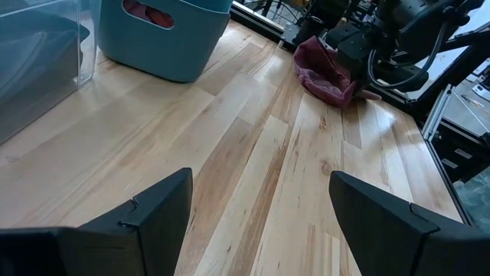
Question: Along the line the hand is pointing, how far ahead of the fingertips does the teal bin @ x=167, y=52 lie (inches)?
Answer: About 10.3 in

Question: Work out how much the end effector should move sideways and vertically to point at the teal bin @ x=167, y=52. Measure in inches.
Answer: Left 4.7 in, then up 2.1 in

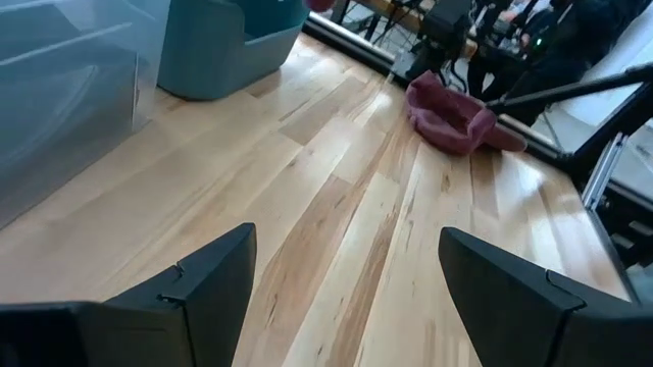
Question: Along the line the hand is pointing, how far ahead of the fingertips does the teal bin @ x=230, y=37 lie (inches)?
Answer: About 10.4 in

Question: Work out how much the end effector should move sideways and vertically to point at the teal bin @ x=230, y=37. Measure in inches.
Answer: Left 4.4 in, then up 3.3 in

